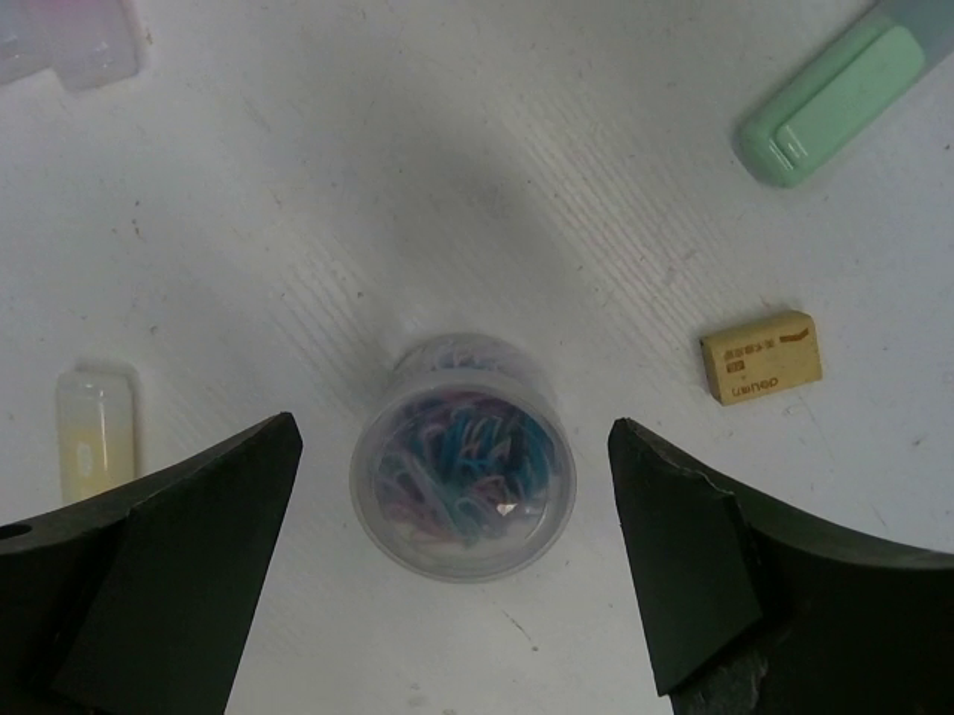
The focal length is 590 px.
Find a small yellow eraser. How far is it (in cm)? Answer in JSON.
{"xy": [769, 356], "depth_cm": 18.1}
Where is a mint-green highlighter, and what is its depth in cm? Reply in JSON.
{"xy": [902, 37], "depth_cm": 15.2}
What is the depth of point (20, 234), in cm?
18.8
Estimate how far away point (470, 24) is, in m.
0.168
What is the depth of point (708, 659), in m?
0.088
